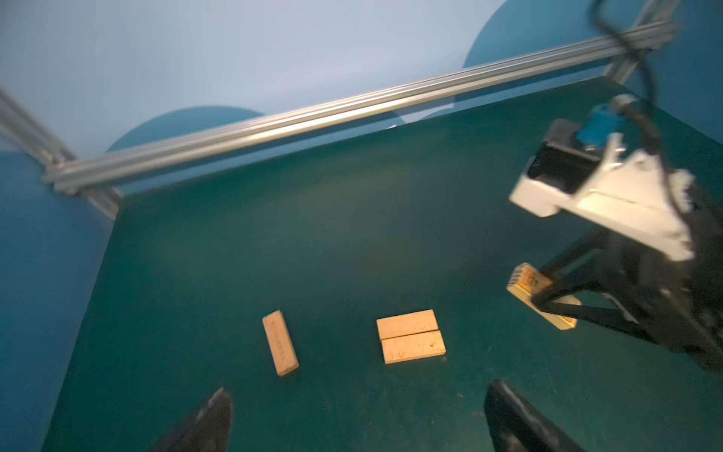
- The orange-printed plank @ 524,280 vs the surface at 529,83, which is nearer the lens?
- the orange-printed plank @ 524,280
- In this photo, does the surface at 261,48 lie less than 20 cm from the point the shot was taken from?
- no
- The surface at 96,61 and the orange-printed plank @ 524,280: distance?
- 64.2 cm
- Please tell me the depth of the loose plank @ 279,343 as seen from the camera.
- 32.4 cm
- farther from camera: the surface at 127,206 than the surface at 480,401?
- yes
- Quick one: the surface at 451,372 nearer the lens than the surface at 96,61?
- yes
